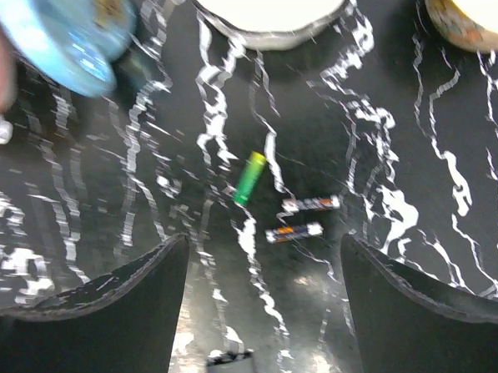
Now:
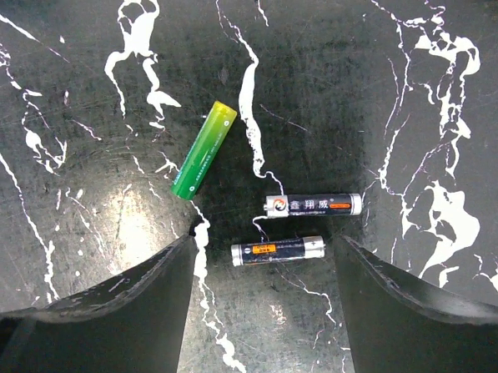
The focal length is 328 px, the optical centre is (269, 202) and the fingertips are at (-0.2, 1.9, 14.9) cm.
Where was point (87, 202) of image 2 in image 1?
[188, 211]
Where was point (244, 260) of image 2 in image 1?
[274, 238]
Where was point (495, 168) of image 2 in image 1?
[418, 176]
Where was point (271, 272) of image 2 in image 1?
[292, 248]
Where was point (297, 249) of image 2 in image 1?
[304, 229]
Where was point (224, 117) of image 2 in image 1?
[260, 160]
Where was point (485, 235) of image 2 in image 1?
[423, 217]
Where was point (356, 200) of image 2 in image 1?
[334, 198]
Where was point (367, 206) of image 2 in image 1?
[343, 203]
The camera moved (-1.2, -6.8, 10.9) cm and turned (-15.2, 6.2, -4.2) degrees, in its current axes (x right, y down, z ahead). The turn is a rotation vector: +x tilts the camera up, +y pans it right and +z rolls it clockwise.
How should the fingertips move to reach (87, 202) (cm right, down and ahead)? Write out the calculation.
Match in image 1: (188, 211)
Lens distortion: small
Without the rotation = (188, 211) rotated by (15.2, -6.2, 4.2) degrees = (149, 113)
Parallax in y = 113 - 202 = -89 px
Pixels from centre = 113 - 202 = -89 px
Depth = (focal length × move down - pixels from centre × move ahead) / parallax = (328 × (-6.8) - (-89) × 10.9) / (-89) = (-2230.4 - (-970.1)) / (-89) = -1260.3 / (-89) = 14.2 cm
Right of the camera = (x - centre x) × depth / focal length = (87 - 269) × 14.2 / 328 = -7.9 cm
Down from the camera = (y - centre y) × depth / focal length = (202 - 202) × 14.2 / 328 = 0.0 cm
Offset = (right, down, depth) - fingertips = (-7.9, 0.0, 14.2) - (-0.2, 1.9, 14.9) = (-7.7, -1.9, -0.7) cm
Between the fingers? no
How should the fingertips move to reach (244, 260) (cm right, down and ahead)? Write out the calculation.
Match in image 1: (274, 238)
Lens distortion: small
Without the rotation = (274, 238) rotated by (15.2, -6.2, 4.2) degrees = (239, 149)
Parallax in y = 149 - 260 = -111 px
Pixels from centre = 149 - 202 = -53 px
Depth = (focal length × move down - pixels from centre × move ahead) / parallax = (328 × (-6.8) - (-53) × 10.9) / (-111) = (-2230.4 - (-577.7)) / (-111) = -1652.7 / (-111) = 14.9 cm
Right of the camera = (x - centre x) × depth / focal length = (244 - 269) × 14.9 / 328 = -1.1 cm
Down from the camera = (y - centre y) × depth / focal length = (260 - 202) × 14.9 / 328 = 2.6 cm
Offset = (right, down, depth) - fingertips = (-1.1, 2.6, 14.9) - (-0.2, 1.9, 14.9) = (-0.9, 0.7, 0.0) cm
Between the fingers? yes
